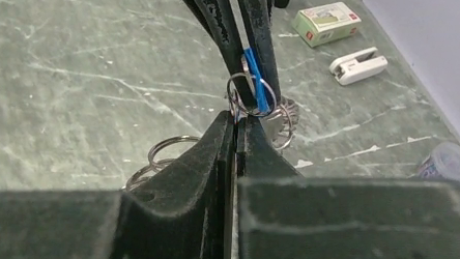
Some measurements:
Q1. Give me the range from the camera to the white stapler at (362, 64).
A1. Somewhere near 642 mm.

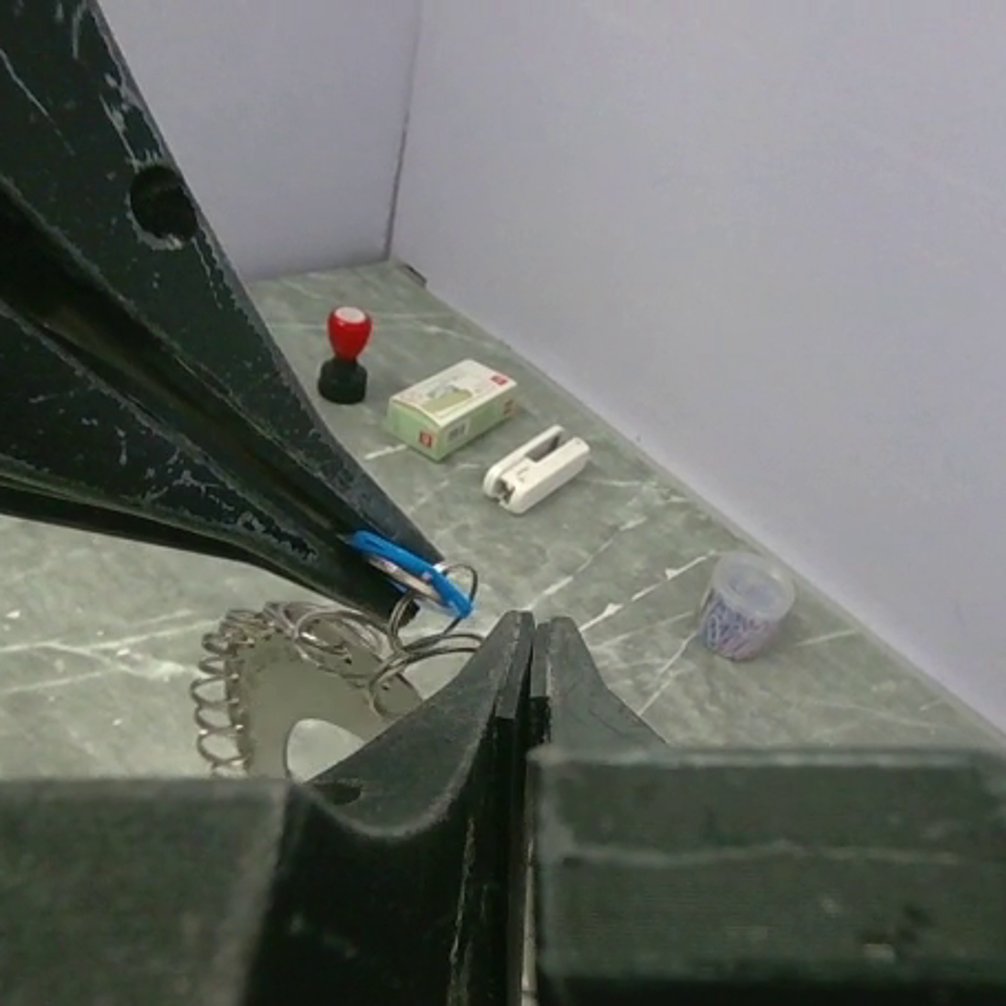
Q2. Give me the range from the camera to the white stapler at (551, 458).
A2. Somewhere near 710 mm.

